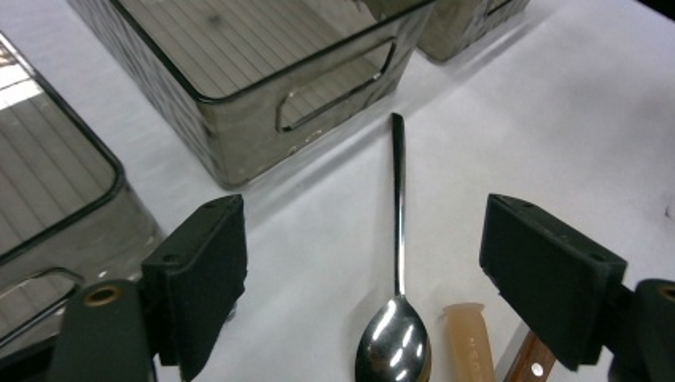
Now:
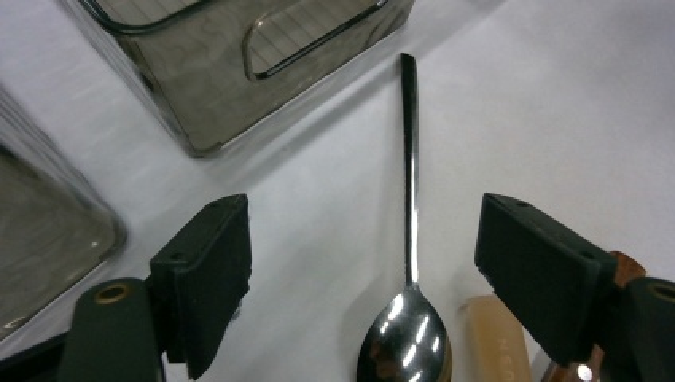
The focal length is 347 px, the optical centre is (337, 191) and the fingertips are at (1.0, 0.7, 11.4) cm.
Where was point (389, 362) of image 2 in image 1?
[380, 358]
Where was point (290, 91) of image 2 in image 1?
[304, 140]
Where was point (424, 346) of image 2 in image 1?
[409, 346]
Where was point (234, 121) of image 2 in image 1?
[261, 162]
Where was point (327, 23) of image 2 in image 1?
[337, 91]
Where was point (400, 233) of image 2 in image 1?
[390, 254]
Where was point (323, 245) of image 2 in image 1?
[328, 263]
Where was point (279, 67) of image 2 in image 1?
[299, 123]
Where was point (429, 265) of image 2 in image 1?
[413, 281]
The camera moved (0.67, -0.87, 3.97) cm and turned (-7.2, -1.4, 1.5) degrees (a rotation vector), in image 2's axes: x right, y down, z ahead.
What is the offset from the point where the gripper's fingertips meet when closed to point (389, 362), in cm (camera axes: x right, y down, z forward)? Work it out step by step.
Same point in image 1: (380, 358)
Lens distortion: small
With the camera's turn undone = (380, 358) rotated by (7.2, 1.4, -1.5) degrees = (390, 306)
Disparity in y = 306 − 362 = -56 px
Pixels from centre = 306 − 191 = 115 px
Depth = (focal length × move down − pixels from centre × move ahead) ÷ disparity = (347 × (-0.87) − 115 × 3.97) ÷ (-56) = (-301.89 − 456.55) ÷ (-56) = -758.44 ÷ (-56) = 13.5 cm
Right of the camera = (x − centre x) × depth ÷ focal length = (389 − 337) × 13.5 ÷ 347 = 2.0 cm
Down from the camera = (y − centre y) × depth ÷ focal length = (362 − 191) × 13.5 ÷ 347 = 6.7 cm
Offset = (right, down, depth) − fingertips = (2.0, 6.7, 13.5) − (1.0, 0.7, 11.4) = (1.0, 6.0, 2.1) cm
Is that point where the fingertips would close? no
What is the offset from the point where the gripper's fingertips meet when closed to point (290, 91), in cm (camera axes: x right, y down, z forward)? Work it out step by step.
Same point in image 1: (304, 140)
Lens distortion: small
With the camera's turn undone = (304, 140) rotated by (7.2, 1.4, -1.5) degrees = (310, 95)
Disparity in x = 310 − 290 = 20 px
Pixels from centre = 310 − 337 = -27 px
Depth = (focal length × move right − pixels from centre × move ahead) ÷ disparity = (347 × 0.67 − (-27) × 3.97) ÷ 20 = (232.49 − (-107.19)) ÷ 20 = 339.68 ÷ 20 = 17.0 cm
Right of the camera = (x − centre x) × depth ÷ focal length = (290 − 337) × 17.0 ÷ 347 = -2.3 cm
Down from the camera = (y − centre y) × depth ÷ focal length = (91 − 191) × 17.0 ÷ 347 = -4.9 cm
Offset = (right, down, depth) − fingertips = (-2.3, -4.9, 17.0) − (1.0, 0.7, 11.4) = (-3.3, -5.6, 5.6) cm
Is that point where the fingertips would close? no
